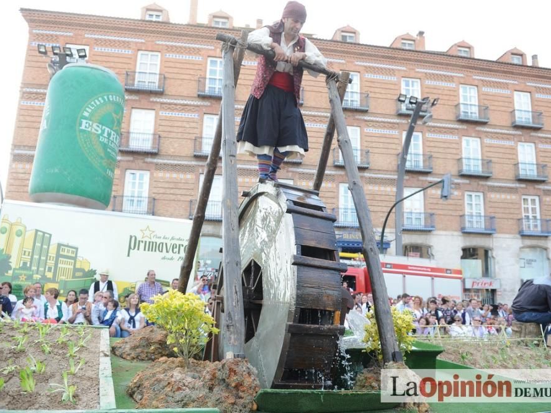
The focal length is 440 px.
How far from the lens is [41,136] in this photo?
10.4 meters

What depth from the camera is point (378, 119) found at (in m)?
27.6

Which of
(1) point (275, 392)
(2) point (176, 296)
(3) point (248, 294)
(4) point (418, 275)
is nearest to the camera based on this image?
(1) point (275, 392)

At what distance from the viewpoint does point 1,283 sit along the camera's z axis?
9215 mm

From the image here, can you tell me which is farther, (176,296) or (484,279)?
(484,279)

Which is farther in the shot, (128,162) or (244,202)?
(128,162)

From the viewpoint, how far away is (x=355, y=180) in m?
3.66

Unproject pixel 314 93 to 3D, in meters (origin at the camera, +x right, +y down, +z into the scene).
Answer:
(2.42, -6.90, 27.14)

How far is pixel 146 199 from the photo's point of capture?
80.6 ft

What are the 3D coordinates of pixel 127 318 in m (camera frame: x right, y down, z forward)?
(-2.89, 2.19, 8.73)

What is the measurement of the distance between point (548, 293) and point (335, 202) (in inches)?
770

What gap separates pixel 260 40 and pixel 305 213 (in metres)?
1.65

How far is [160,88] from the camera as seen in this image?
25588 millimetres

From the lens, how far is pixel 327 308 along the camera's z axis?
306 cm

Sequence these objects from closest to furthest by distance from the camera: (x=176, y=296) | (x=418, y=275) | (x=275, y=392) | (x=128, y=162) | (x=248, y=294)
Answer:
(x=275, y=392)
(x=176, y=296)
(x=248, y=294)
(x=418, y=275)
(x=128, y=162)

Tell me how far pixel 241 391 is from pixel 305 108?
2550cm

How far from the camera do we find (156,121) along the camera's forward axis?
25.7 m

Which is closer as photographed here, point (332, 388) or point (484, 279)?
point (332, 388)

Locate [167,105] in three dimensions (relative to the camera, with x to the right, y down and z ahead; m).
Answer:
(-6.24, -5.89, 25.89)

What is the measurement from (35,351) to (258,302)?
1728 mm

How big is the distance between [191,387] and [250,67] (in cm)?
2601

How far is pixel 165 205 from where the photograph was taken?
2484 cm

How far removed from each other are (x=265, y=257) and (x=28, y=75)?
87.4 ft
